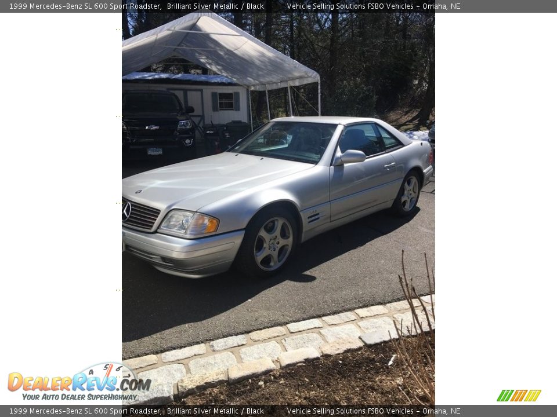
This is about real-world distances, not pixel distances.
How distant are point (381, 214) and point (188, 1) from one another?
12352 millimetres

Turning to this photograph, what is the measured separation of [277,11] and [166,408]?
55.3ft

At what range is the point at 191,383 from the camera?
7.35 ft

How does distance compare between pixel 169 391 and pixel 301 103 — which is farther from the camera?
pixel 301 103

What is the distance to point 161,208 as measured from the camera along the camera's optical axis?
3.35m

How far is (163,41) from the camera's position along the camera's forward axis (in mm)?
8555

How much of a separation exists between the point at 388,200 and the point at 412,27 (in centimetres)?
1390

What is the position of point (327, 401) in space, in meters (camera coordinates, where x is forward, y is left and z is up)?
(2.13, -0.26, -1.02)

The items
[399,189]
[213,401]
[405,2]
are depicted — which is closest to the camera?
[213,401]

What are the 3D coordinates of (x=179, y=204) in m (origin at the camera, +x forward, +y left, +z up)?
(3.33, 0.82, 0.04)

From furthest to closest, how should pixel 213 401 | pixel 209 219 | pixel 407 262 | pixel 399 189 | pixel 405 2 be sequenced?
pixel 405 2 → pixel 399 189 → pixel 407 262 → pixel 209 219 → pixel 213 401

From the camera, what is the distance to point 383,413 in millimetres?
2039

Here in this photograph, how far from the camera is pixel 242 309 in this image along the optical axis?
3.20 meters

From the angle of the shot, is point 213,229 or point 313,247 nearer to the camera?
point 213,229

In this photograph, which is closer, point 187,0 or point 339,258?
point 339,258

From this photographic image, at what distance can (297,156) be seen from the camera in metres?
4.47

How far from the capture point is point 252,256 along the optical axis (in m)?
3.48

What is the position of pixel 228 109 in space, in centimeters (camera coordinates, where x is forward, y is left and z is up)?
(1761, 217, 432)

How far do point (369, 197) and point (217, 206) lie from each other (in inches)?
82.0

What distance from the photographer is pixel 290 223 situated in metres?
3.81

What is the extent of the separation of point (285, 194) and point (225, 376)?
5.92 ft

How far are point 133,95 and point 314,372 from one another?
9.83 m

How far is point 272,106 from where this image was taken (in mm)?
19375
